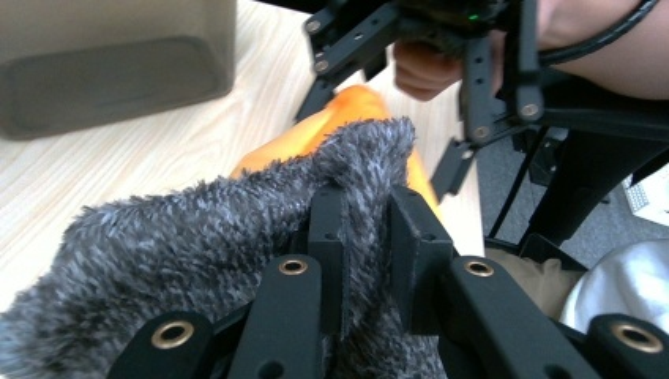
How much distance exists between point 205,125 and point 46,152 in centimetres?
12.0

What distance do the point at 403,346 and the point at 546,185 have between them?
4.759 feet

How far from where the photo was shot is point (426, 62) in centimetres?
20.4

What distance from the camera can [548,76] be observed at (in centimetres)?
34.8

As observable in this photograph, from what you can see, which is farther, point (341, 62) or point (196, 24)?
point (196, 24)

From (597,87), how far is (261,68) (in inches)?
13.71

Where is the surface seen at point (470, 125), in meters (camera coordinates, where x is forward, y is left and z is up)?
(0.151, -0.060, 0.028)

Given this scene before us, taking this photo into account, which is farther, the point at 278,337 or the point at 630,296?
the point at 630,296

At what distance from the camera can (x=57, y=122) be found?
268 millimetres

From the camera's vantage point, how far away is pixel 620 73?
307 millimetres

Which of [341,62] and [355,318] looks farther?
[341,62]

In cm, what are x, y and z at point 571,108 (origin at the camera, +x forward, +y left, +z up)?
(32.6, -22.7, 7.8)

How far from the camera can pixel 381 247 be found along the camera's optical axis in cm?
9.5

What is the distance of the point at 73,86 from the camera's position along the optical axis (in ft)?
0.824

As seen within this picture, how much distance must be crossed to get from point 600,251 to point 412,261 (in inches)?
54.45

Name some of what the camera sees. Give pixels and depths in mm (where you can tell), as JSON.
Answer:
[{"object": "plush", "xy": [360, 160]}, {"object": "cloth", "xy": [196, 237], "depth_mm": 90}]

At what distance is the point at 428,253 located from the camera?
0.251 ft

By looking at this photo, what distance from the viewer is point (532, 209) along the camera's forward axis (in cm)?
122.7
